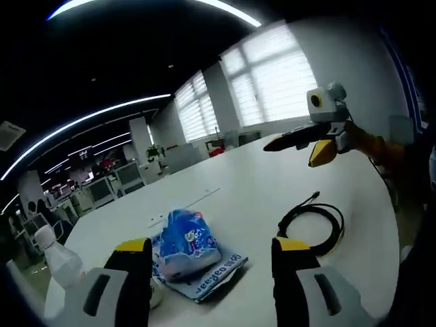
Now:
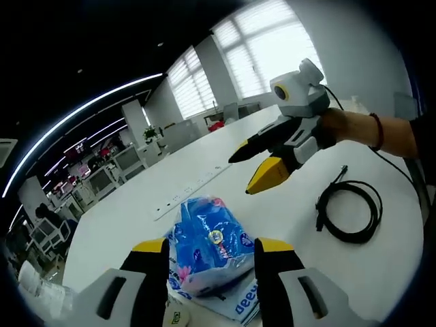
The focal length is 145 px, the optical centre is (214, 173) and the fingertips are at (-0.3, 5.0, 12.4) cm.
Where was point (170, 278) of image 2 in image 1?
[153, 268]
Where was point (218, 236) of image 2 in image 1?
[191, 236]
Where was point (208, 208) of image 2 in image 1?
[189, 218]
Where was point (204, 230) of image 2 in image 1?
[182, 232]
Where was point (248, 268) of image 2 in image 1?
[211, 263]
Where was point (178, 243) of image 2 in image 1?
[163, 242]
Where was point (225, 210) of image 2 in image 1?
[202, 220]
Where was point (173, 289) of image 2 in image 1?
[154, 276]
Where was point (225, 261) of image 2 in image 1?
[192, 252]
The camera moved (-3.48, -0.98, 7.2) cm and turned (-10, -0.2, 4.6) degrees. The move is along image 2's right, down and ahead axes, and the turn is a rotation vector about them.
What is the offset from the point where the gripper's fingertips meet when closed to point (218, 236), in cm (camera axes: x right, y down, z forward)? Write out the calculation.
Match in image 1: (191, 236)
Lens distortion: too large to triangulate
Depth ≈ 16.8 cm
Right of the camera ≈ 0.5 cm
Down from the camera ≈ 7.9 cm
From the fingertips = (right, down, depth) − fingertips = (0.5, 7.9, 16.8) − (-0.3, 5.0, 12.4) = (0.8, 2.9, 4.4) cm
If I closed now, would that point be between the fingertips? no
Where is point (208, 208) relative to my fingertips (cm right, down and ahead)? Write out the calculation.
Match in image 1: (189, 218)
Lens distortion: too large to triangulate
Depth ≈ 21.5 cm
Right of the camera ≈ -0.9 cm
Down from the camera ≈ 5.4 cm
From the fingertips = (right, down, depth) − fingertips = (-0.9, 5.4, 21.5) − (-0.3, 5.0, 12.4) = (-0.6, 0.4, 9.1) cm
If I closed now, would that point be between the fingertips? no
